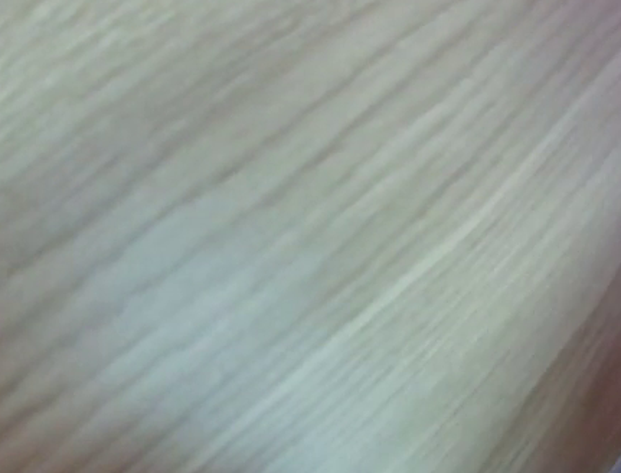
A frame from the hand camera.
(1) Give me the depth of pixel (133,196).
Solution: ~6.6 cm
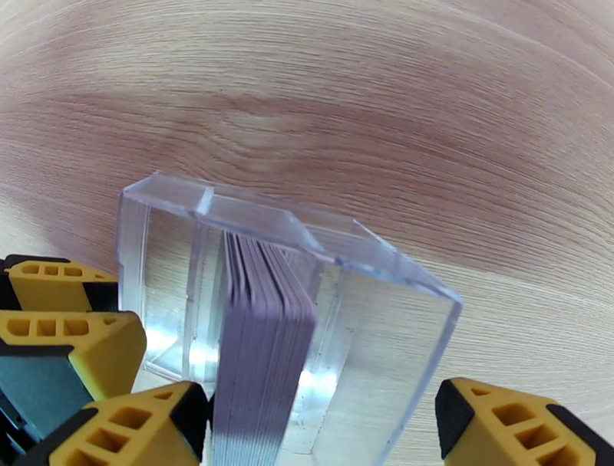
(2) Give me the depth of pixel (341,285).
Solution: ~13.4 cm
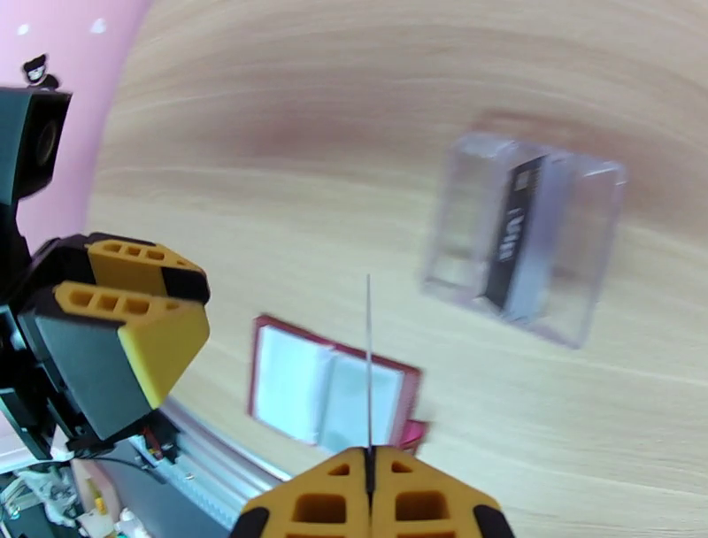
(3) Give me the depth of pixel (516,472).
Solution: ~24.2 cm
